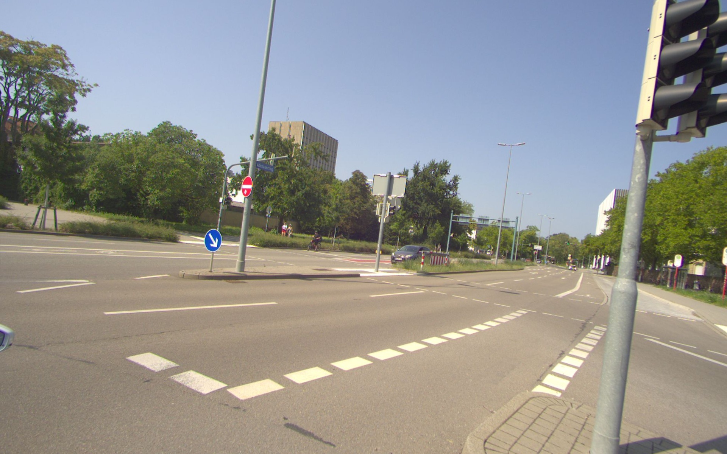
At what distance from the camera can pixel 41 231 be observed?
17.6m

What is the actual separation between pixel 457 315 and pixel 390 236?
61.3 m

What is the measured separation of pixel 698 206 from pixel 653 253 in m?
23.7

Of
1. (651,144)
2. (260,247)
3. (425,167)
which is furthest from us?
(425,167)

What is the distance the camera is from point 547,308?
11673 mm

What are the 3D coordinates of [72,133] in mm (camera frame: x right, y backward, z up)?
(-14202, -18166, 4859)

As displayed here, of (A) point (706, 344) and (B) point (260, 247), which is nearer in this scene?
(A) point (706, 344)

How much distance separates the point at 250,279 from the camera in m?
10.4

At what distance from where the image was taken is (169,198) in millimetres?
26361

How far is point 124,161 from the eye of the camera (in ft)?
86.9

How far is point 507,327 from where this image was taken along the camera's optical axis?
7936 mm

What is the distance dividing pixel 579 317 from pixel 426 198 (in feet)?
217

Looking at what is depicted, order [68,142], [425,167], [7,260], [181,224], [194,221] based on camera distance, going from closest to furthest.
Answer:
1. [7,260]
2. [68,142]
3. [181,224]
4. [194,221]
5. [425,167]

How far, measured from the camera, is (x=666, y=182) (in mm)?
55570

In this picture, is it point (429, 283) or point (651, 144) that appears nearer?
point (651, 144)

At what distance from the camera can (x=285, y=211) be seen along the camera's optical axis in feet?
146

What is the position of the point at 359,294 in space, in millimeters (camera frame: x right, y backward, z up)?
(-164, -10025, -1474)

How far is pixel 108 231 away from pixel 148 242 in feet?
6.48

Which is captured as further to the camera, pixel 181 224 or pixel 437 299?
pixel 181 224

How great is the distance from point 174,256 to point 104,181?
52.4ft

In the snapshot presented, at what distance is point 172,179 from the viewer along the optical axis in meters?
27.1

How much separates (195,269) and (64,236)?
11.6m

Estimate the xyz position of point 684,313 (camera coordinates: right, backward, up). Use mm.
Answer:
(12914, -15126, -2982)
